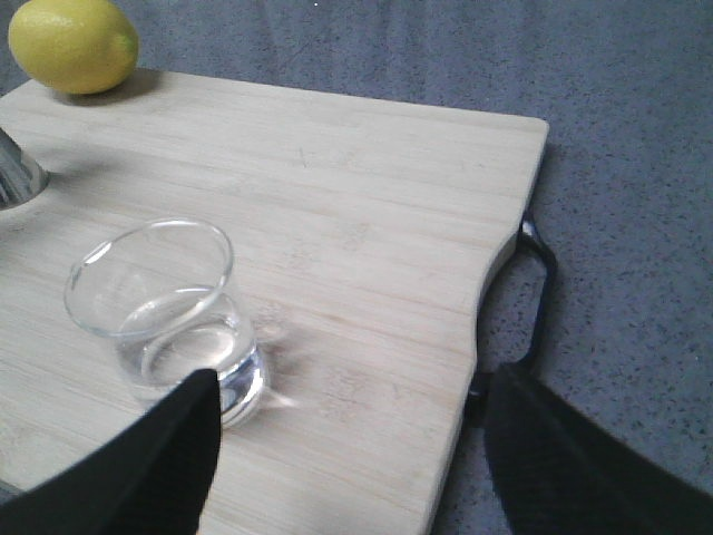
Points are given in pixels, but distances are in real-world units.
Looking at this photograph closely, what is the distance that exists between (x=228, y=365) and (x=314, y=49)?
34.7cm

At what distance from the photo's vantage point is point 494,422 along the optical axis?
111mm

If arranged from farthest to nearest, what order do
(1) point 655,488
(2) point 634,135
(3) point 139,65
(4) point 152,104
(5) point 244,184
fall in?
(3) point 139,65
(4) point 152,104
(2) point 634,135
(5) point 244,184
(1) point 655,488

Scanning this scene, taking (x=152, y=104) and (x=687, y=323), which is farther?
(x=152, y=104)

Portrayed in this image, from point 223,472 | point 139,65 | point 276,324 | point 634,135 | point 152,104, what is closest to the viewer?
point 223,472

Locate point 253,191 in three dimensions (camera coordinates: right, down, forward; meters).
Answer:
(-0.057, -0.034, 0.288)

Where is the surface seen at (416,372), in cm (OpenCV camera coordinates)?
(2.0, 4.2, 19.7)

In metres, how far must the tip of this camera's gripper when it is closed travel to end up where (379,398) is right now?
0.076

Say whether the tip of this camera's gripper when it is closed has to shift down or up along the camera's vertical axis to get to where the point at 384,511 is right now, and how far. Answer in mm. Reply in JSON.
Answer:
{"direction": "down", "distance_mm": 44}

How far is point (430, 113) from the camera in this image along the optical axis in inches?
13.03

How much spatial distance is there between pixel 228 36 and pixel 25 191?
10.35 inches

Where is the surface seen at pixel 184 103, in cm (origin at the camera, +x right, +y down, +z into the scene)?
(-11.8, -10.2, 36.6)

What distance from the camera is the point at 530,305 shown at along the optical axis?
0.778ft

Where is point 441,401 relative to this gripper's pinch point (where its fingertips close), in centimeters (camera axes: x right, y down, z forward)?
(2.7, 1.8, 7.1)

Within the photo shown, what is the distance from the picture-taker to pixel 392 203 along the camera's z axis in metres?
0.270

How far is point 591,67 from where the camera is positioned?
1.304 ft

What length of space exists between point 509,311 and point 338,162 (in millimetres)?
126

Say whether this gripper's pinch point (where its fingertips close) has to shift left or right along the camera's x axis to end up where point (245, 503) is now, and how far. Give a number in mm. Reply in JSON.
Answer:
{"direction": "left", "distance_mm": 36}

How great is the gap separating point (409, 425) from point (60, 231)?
8.07 inches

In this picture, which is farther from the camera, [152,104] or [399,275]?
[152,104]

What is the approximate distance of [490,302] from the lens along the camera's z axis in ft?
0.792

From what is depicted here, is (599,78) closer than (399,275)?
No

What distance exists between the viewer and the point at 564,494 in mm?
81

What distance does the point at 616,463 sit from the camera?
7.9cm

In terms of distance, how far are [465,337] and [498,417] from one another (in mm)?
99

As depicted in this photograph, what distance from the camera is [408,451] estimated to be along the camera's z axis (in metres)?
0.176

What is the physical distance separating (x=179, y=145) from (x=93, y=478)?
281mm
